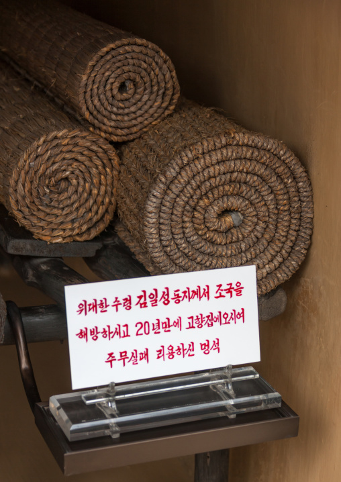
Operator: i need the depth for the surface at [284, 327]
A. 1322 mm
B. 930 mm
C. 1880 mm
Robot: A. 1322 mm
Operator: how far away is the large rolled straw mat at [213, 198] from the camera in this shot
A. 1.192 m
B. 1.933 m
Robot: A. 1.192 m
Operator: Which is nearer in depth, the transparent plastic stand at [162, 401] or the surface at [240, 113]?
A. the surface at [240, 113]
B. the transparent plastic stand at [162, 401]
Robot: B. the transparent plastic stand at [162, 401]
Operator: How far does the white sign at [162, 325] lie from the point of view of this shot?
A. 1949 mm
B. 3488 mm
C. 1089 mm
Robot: C. 1089 mm
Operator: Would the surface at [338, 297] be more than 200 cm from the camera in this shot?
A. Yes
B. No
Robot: B. No
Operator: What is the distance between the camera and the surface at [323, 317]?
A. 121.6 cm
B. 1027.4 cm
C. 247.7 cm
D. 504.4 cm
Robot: A. 121.6 cm
